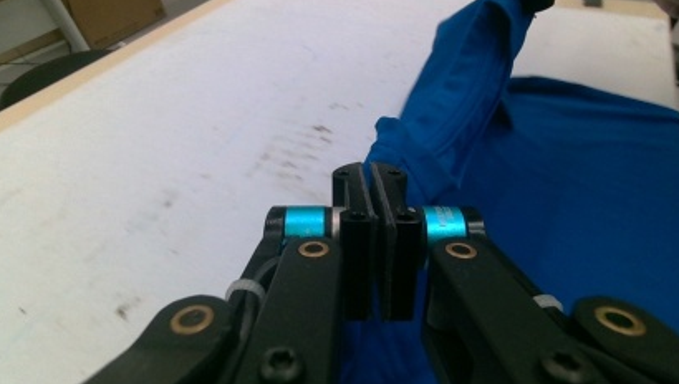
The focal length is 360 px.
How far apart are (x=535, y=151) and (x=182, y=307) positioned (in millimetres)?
257

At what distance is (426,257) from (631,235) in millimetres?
185

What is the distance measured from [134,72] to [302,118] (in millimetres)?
209

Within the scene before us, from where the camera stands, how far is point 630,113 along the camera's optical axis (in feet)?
0.879

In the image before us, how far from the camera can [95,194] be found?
0.256m

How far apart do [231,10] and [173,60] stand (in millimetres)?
132

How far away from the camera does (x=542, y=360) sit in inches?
1.88

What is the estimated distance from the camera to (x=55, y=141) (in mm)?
302

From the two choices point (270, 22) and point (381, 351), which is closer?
point (381, 351)

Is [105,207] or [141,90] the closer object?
[105,207]

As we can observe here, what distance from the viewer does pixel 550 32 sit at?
1.231ft

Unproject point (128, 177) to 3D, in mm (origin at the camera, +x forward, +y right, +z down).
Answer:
(266, -158, -10)

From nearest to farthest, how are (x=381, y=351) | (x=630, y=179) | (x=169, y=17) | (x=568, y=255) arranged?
(x=381, y=351) → (x=568, y=255) → (x=630, y=179) → (x=169, y=17)

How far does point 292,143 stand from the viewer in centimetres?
28.0

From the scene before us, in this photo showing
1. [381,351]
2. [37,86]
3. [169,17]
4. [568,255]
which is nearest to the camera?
[381,351]

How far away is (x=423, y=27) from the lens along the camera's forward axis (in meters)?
0.402

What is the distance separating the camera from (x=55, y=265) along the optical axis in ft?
0.710

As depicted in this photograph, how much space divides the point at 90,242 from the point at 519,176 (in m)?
0.282

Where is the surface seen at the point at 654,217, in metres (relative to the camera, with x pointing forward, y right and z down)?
(0.211, 0.185, 0.015)

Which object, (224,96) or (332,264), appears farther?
(224,96)

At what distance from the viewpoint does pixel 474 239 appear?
0.288 feet

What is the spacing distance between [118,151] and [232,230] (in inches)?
5.51

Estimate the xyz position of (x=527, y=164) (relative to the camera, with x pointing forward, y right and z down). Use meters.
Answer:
(0.244, 0.127, -0.018)
